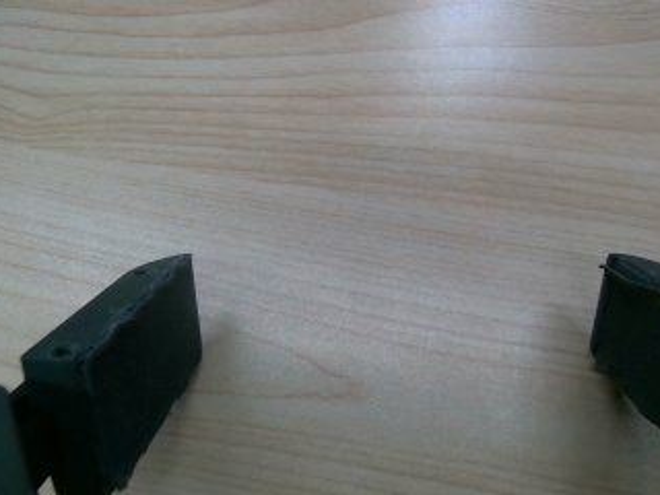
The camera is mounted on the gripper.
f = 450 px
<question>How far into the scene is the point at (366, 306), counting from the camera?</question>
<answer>Approximately 0.105 meters.</answer>
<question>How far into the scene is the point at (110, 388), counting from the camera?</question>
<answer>Approximately 0.063 meters.</answer>
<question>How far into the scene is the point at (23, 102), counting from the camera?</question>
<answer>Approximately 0.142 meters.</answer>
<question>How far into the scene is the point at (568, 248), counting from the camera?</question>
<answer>Approximately 0.108 meters.</answer>
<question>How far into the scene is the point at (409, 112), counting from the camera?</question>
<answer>Approximately 0.131 meters.</answer>
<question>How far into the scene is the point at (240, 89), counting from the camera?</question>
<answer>Approximately 0.139 meters.</answer>
